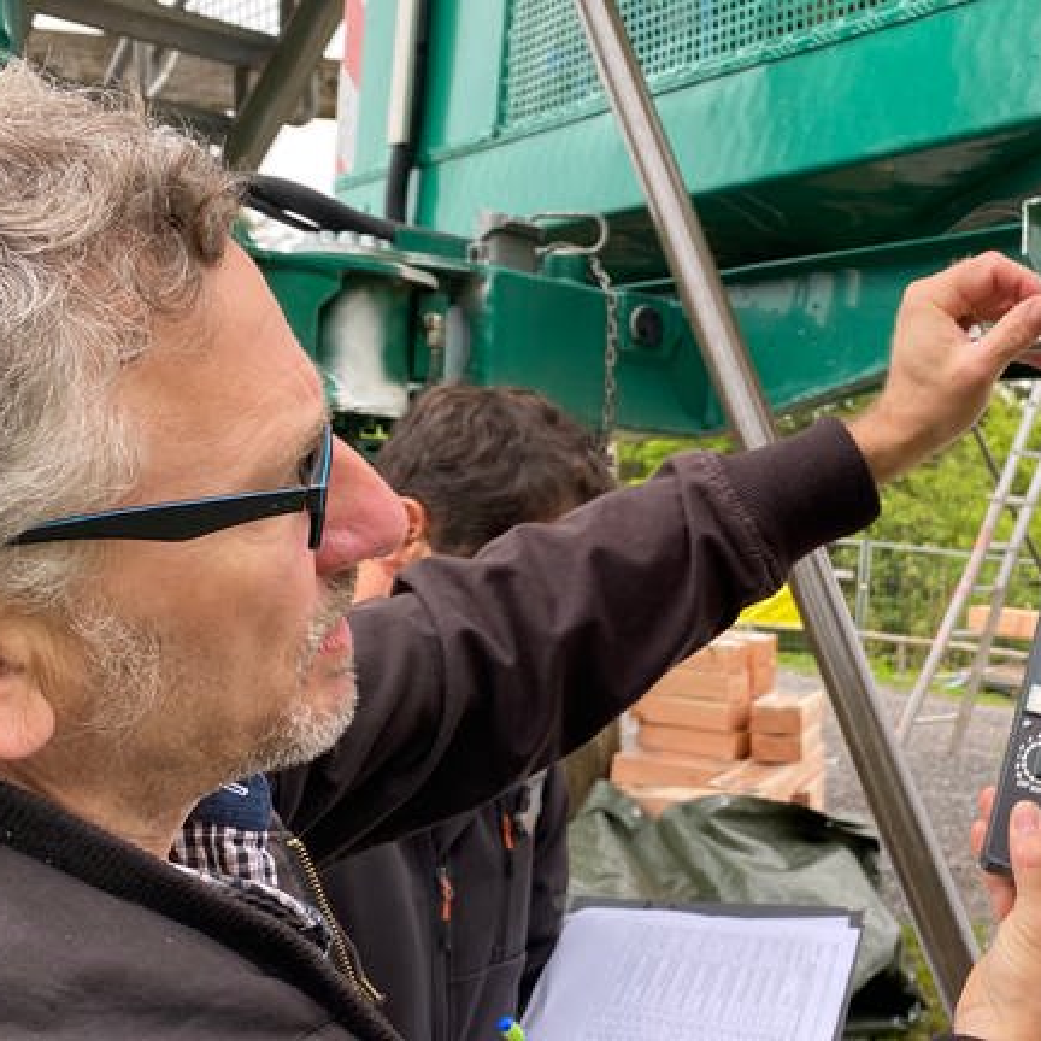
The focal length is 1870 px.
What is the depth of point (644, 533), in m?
1.01
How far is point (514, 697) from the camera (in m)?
1.00
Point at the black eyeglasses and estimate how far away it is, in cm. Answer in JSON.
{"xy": [198, 512], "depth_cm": 75.5}
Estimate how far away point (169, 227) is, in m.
0.77
